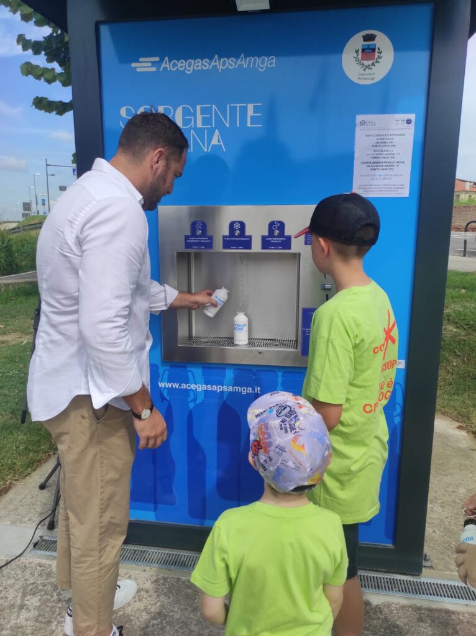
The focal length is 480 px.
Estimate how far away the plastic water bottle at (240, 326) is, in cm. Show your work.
Edges: (241, 311), (241, 346)
Physical span ≈ 16.1 cm
Apparent span = 346 - 311 = 35 px
Depth = focal length * physical span / apparent span = 480 * 16.1 / 35 = 220.8 cm
